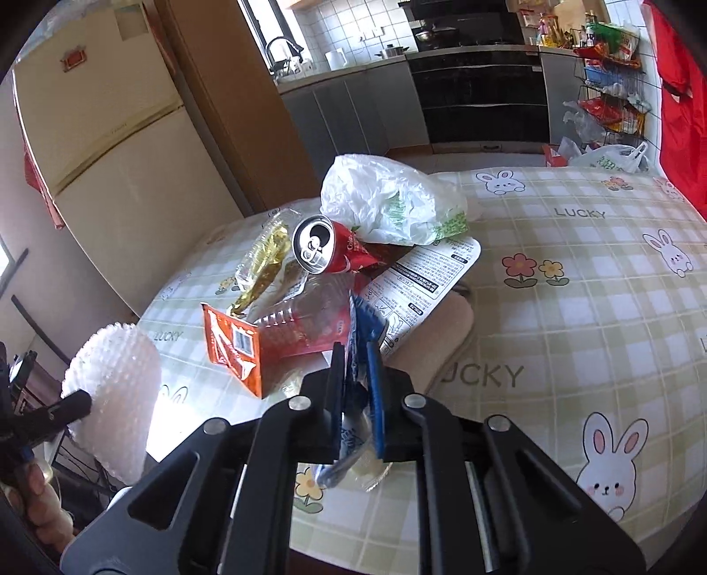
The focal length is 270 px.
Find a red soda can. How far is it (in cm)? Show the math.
Pixel: (321, 253)
Opposite edges: (308, 271), (350, 231)
Size in pixels = √((350 − 308)² + (271 − 231)²) = 58 px
Actual size ≈ 5.5 cm
Depth = focal length × actual size / size in pixels = 270 × 5.5 / 58 = 25.6 cm
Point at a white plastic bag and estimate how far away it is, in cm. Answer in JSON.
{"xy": [389, 198], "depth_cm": 21.9}
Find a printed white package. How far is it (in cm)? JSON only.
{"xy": [425, 274], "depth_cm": 23.6}
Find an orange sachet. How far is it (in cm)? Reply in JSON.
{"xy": [232, 349], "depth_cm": 26.8}
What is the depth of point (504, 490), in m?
0.042
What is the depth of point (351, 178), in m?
0.233
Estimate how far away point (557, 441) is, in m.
0.133
